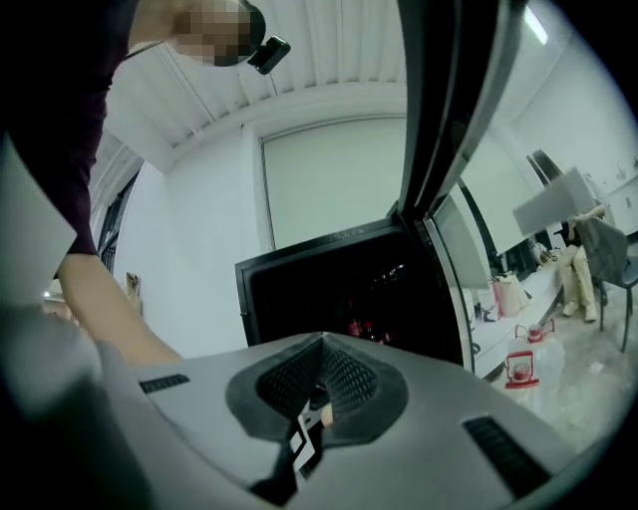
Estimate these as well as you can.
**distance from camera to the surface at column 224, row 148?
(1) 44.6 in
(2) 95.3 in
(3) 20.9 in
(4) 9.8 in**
(1) 44.6 in

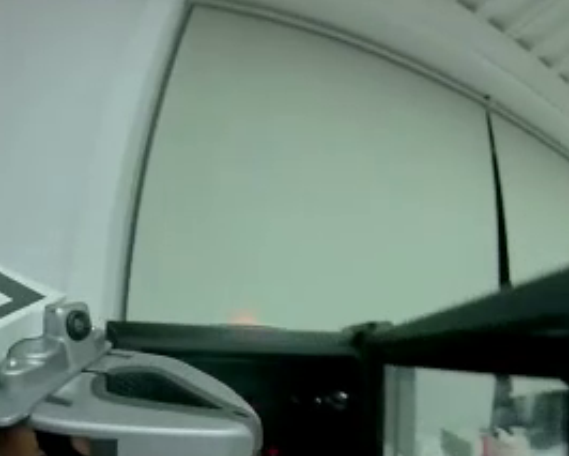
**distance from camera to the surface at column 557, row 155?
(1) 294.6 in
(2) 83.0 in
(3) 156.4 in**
(2) 83.0 in

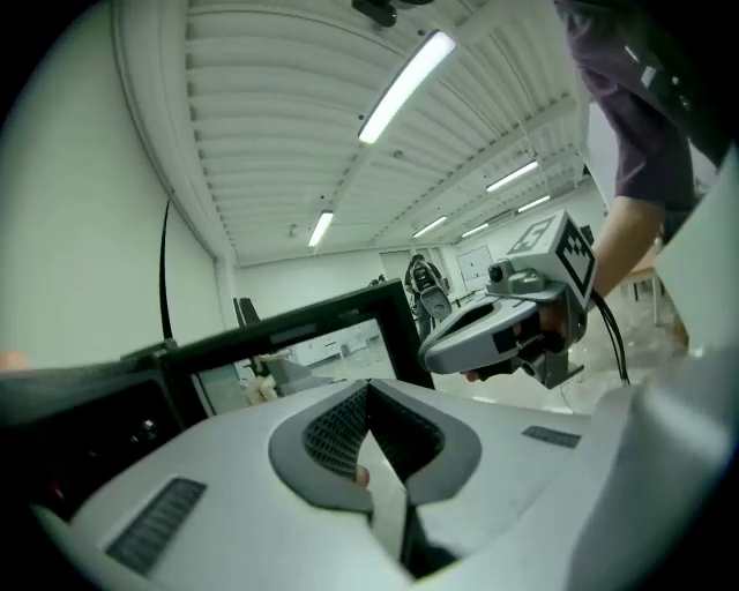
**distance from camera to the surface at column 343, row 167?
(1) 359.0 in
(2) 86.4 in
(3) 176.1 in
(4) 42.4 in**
(2) 86.4 in

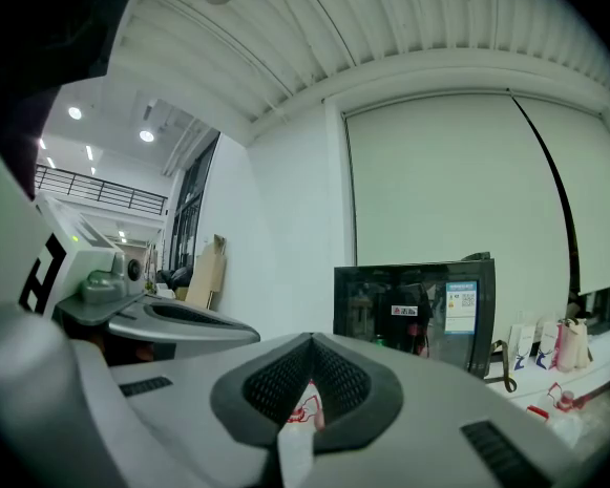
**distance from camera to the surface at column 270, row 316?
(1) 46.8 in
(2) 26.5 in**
(1) 46.8 in

